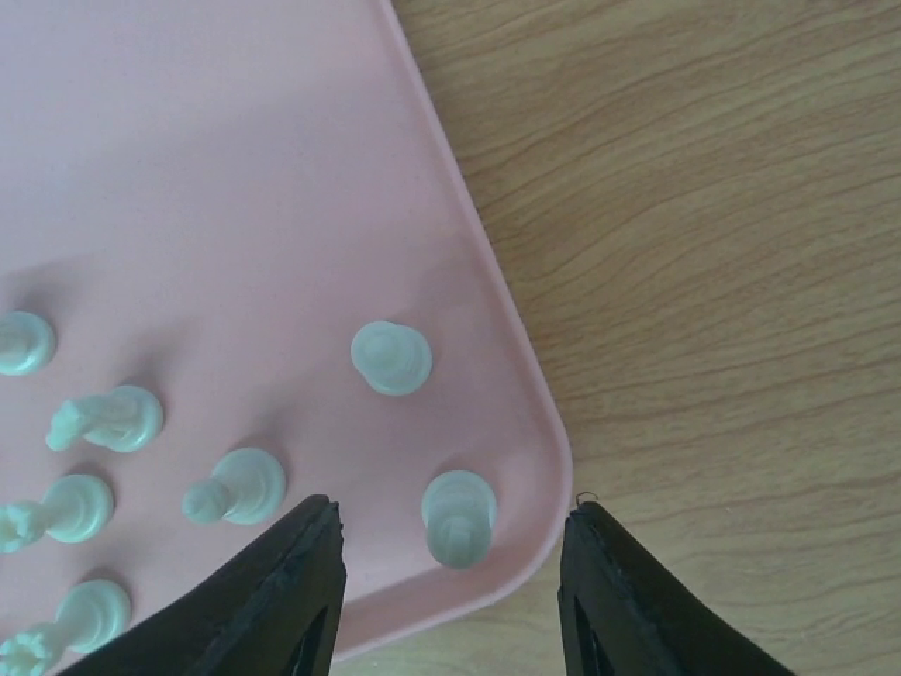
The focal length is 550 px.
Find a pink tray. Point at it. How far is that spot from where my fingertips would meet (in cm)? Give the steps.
Where the fingertips would meet: pixel (457, 532), depth ≈ 9.5 cm
Pink tray: pixel (232, 189), depth ≈ 15.9 cm
Ahead = object depth - fingertip depth = 15.9 - 9.5 = 6.4 cm
Right of the fingertips ≈ -6.4 cm
Down from the fingertips ≈ -7.7 cm
Total distance = sqrt(ahead^2 + right^2 + down^2) = sqrt(6.4^2 + (-6.4)^2 + (-7.7)^2) = 11.9 cm
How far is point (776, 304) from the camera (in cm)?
15.6
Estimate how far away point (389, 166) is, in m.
0.159
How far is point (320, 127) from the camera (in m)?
0.161
